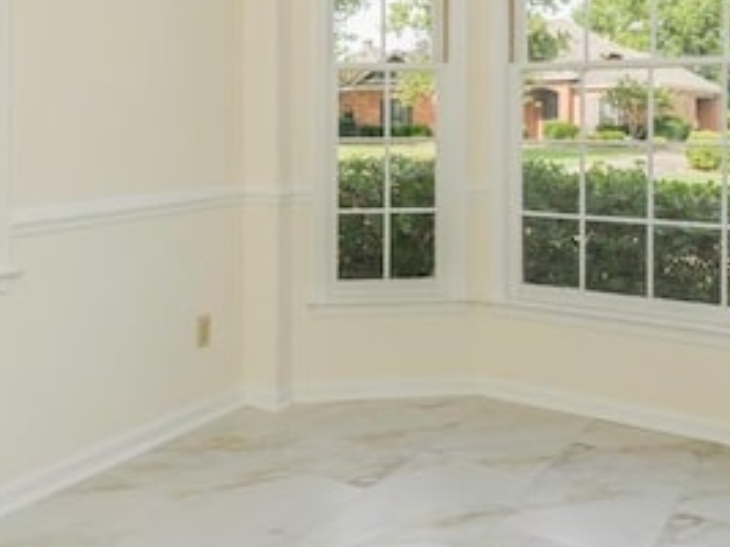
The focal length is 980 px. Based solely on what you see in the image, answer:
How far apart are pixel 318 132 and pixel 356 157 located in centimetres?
22

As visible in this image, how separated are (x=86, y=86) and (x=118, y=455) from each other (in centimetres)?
139

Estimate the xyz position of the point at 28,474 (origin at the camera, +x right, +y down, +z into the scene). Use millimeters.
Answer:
(-1143, 674, 3324)

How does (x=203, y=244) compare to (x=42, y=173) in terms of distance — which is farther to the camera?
(x=203, y=244)

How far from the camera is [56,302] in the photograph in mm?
3389

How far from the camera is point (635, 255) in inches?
169

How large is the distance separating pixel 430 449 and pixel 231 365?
1016 mm

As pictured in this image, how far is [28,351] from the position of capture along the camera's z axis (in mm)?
3289

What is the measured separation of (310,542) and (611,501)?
107 centimetres

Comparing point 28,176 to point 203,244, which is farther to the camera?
point 203,244

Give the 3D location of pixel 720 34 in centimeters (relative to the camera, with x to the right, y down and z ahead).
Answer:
(143, -98, 399)

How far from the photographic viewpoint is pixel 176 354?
13.2 feet

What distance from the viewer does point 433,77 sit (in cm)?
448

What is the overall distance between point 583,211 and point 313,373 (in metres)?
1.41

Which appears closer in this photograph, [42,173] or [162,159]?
[42,173]

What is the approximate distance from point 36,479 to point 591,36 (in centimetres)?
289

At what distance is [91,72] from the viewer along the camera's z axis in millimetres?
3418

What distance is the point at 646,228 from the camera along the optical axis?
4246 mm

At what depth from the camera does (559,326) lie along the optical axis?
4.49 metres

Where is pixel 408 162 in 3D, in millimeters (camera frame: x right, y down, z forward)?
(197, -520, 4531)

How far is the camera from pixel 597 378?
4.42 m
